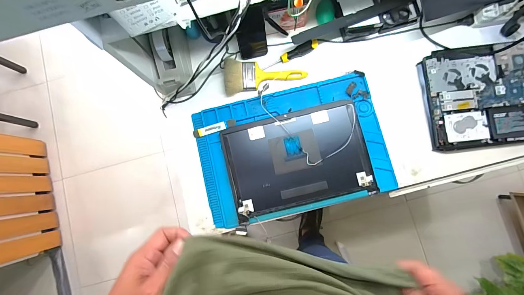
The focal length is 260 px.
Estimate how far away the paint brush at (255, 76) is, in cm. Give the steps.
Edges: (225, 92), (307, 73)
Real size across the view ≈ 22.6 cm
Size in pixels = √((307 - 225)² + (92 - 73)²) = 84 px
Distance from the camera = focal length × real size / size in pixels = 260 × 22.6 / 84 = 70.0 cm
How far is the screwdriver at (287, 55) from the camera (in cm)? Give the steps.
Edges: (261, 69), (318, 43)
Real size across the view ≈ 16.7 cm
Size in pixels = √((318 - 261)² + (69 - 43)²) = 63 px
Distance from the camera = focal length × real size / size in pixels = 260 × 16.7 / 63 = 68.9 cm
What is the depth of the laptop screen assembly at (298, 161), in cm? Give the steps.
Edges: (228, 178), (365, 144)
Real size across the view ≈ 36.3 cm
Size in pixels = √((365 - 228)² + (178 - 144)²) = 141 px
Distance from the camera = focal length × real size / size in pixels = 260 × 36.3 / 141 = 66.9 cm
